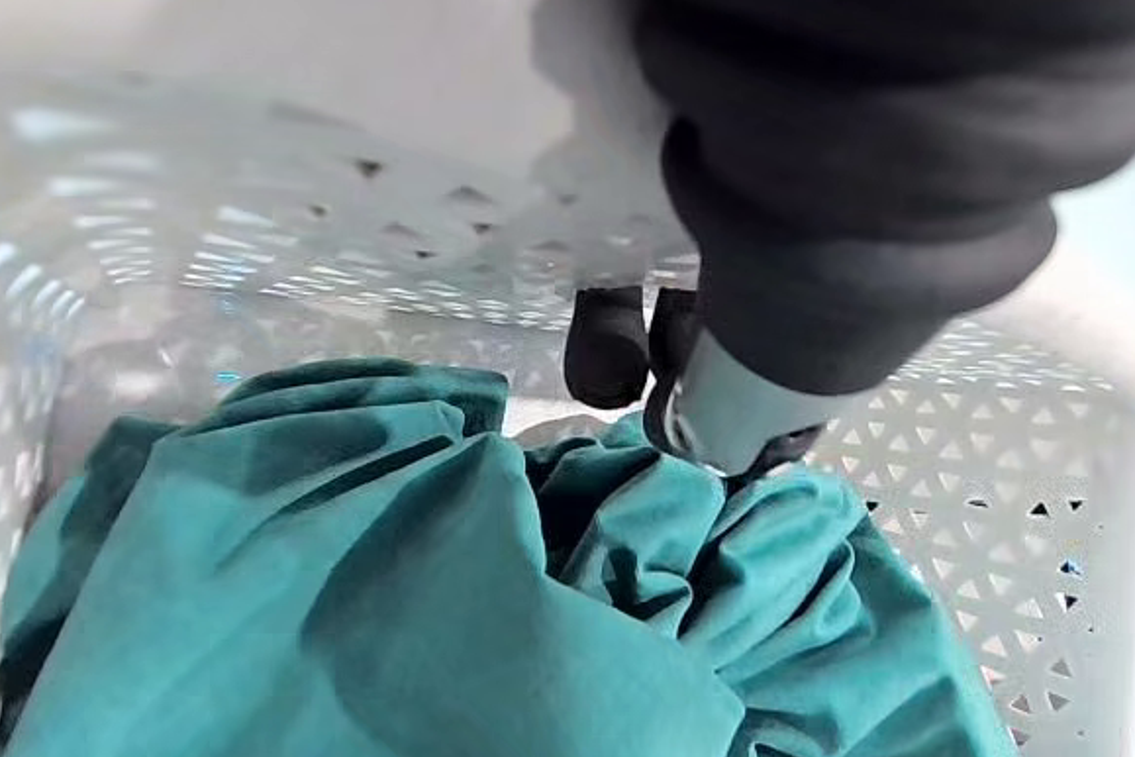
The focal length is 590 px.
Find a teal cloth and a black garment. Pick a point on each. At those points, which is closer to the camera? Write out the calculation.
Teal cloth: at (332, 567), depth ~ 11.6 cm
Black garment: at (906, 18), depth ~ 3.7 cm
Comparison: 3.7 < 11.6
Answer: black garment
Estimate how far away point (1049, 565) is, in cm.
19.2
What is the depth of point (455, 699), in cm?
10.4
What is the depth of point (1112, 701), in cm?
17.5
